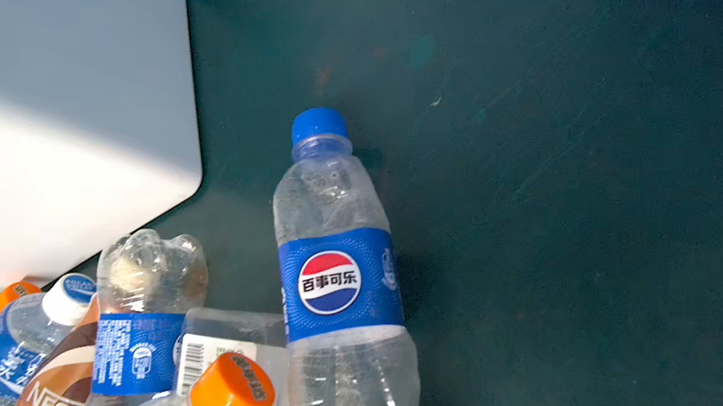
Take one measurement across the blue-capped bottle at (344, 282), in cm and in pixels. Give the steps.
Real span ≈ 4.9 cm
Opposite edges: (283, 290), (396, 276)
Apparent span = √((396 - 283)² + (290 - 276)²) = 114 px
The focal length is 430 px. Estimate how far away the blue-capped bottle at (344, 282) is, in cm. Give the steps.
Distance = focal length · real span / apparent span = 430 · 4.9 / 114 = 18.5 cm
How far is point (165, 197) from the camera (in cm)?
30.7
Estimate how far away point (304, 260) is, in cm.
18.6
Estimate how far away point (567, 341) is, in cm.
18.0
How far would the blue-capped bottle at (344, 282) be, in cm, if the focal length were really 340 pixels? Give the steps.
Distance = focal length · real span / apparent span = 340 · 4.9 / 114 = 14.6 cm
